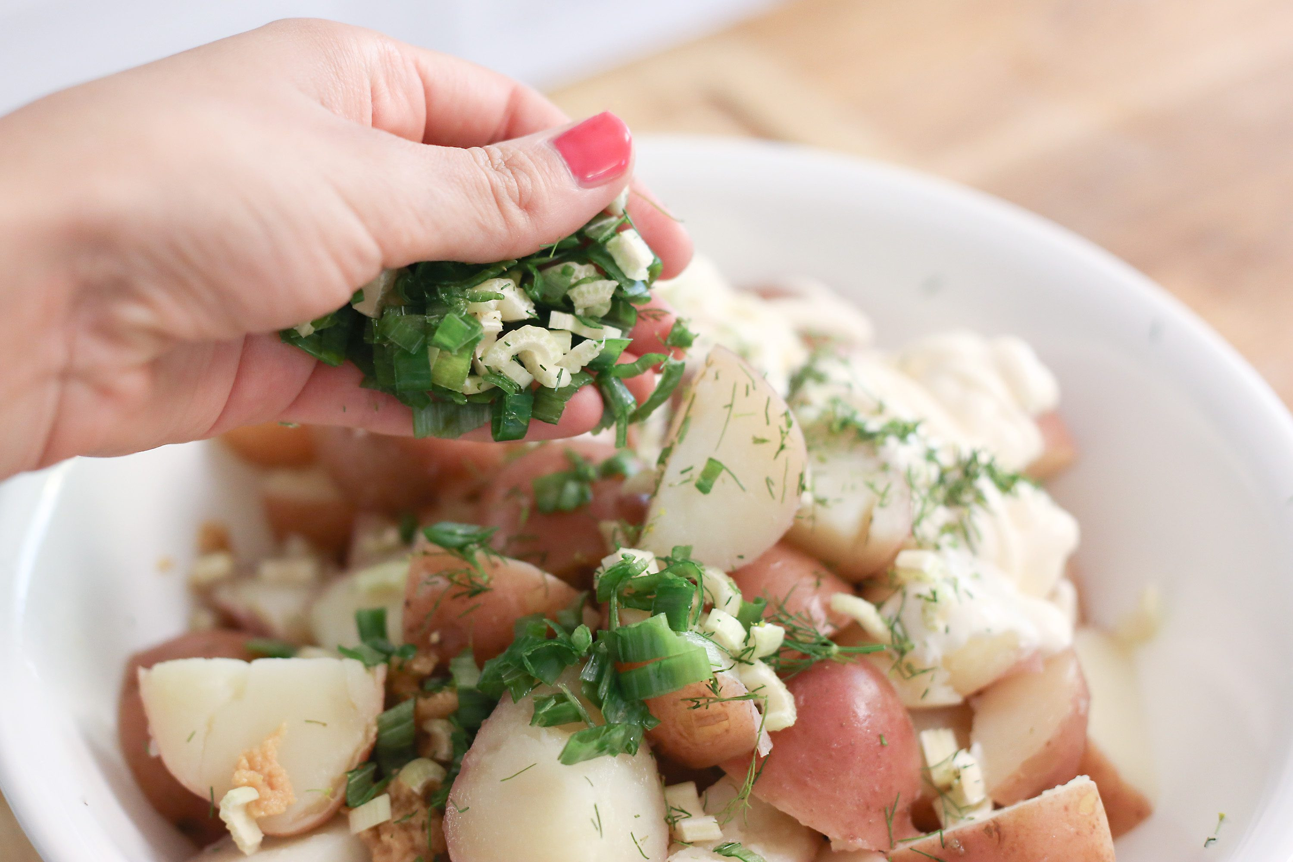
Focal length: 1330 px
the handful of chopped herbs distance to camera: 250 millimetres
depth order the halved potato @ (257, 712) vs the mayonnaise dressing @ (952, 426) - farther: the mayonnaise dressing
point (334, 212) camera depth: 220 millimetres
